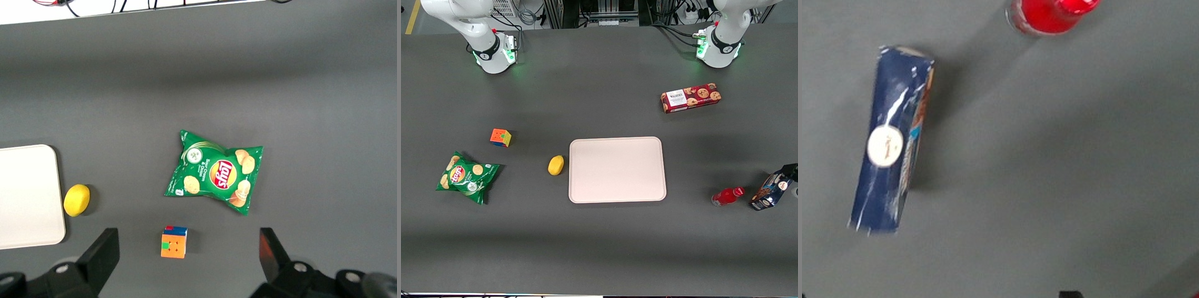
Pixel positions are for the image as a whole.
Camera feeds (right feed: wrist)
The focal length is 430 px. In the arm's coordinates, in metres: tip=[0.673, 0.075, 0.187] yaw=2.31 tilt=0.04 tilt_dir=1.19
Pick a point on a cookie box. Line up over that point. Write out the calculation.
Cookie box: at (895, 139)
Where the gripper would land: (941, 156)
Gap right in the picture ~ -0.029 m
Gap up in the picture ~ 0.035 m
Picture right, in the arm's axes = (cos(yaw), sin(yaw)) = (cos(2.31), sin(2.31)) = (-0.674, 0.739)
Picture up, in the arm's axes = (-sin(yaw), cos(yaw)) = (-0.739, -0.674)
Move = gap right * picture right + gap up * picture up = -0.029 * (-0.674, 0.739) + 0.035 * (-0.739, -0.674) = (-0.006, -0.045) m
Target = tip + move = (0.673, 0.075) + (-0.006, -0.045) = (0.667, 0.030) m
Distance to move = sqrt((-0.006)**2 + (-0.045)**2) = 0.045 m
Lined up before moving (within 0.02 m)? 0.045 >= 0.02, so no
